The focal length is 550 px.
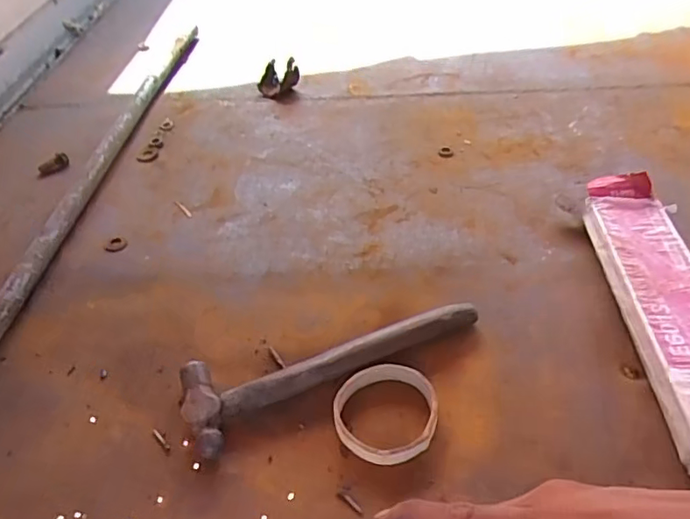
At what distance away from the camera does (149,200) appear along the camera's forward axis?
0.72 m

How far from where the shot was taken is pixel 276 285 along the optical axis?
1.991ft

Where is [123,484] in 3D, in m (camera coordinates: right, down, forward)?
(-0.180, 0.183, 0.450)

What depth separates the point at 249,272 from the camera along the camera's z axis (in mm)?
621

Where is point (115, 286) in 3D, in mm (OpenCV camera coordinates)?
(-252, 29, 604)

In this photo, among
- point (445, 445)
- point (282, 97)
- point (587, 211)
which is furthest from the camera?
point (282, 97)

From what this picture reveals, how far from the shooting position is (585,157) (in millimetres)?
766

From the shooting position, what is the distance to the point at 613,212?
2.016 ft

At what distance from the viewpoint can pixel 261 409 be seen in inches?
19.06

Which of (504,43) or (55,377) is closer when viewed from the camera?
(55,377)

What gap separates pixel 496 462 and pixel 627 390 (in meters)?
0.14

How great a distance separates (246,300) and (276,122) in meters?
0.36

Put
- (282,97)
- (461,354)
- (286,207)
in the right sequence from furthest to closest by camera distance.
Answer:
(282,97)
(286,207)
(461,354)

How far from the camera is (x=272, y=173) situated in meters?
0.75

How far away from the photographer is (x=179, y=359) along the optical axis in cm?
53.7

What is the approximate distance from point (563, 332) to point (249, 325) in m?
0.31

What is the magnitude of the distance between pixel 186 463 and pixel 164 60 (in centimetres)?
74.8

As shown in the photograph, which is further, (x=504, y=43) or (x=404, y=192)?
(x=504, y=43)

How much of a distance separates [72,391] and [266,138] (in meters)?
0.45

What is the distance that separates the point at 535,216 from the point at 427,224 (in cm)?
13.1

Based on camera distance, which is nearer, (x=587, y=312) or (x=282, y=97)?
(x=587, y=312)

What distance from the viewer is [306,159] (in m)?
0.77

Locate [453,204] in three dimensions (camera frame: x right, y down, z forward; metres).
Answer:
(0.135, -0.068, 0.691)
